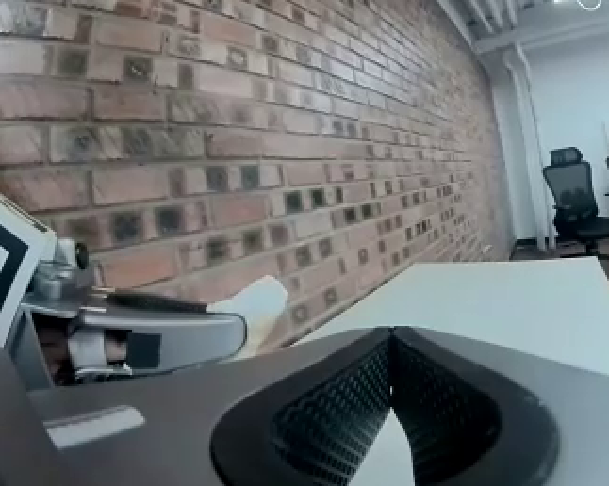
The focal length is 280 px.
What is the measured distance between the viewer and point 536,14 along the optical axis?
1.68m

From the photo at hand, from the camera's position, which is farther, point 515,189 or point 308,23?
point 515,189

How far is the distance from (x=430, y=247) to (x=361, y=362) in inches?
44.54

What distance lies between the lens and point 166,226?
1.510 ft

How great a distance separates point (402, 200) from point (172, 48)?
81.4 cm

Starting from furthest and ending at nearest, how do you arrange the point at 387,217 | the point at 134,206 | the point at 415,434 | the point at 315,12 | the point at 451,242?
the point at 451,242 > the point at 387,217 > the point at 315,12 > the point at 134,206 > the point at 415,434

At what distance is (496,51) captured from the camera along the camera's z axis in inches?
85.08

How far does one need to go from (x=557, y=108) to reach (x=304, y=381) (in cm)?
388.9

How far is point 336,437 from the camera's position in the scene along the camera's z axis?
89mm

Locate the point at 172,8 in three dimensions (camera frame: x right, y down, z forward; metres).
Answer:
(-0.273, -0.400, 0.418)

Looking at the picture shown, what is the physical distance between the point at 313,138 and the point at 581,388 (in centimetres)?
68.9

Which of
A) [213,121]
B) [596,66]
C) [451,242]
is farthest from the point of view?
[596,66]

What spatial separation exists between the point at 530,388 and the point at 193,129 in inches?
21.42

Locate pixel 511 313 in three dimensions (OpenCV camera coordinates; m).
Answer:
(0.391, 0.159, 0.460)

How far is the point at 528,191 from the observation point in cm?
269.6

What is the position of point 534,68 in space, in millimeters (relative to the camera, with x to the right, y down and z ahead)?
(2661, -2067, 2208)

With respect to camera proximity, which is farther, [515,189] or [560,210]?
[515,189]

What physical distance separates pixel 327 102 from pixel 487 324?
0.66 metres

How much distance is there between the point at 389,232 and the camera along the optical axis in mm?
891

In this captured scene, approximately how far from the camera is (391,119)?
36.55 inches

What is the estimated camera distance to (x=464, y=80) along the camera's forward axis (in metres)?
1.78

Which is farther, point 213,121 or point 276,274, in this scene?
point 276,274

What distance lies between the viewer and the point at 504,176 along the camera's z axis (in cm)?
271.6
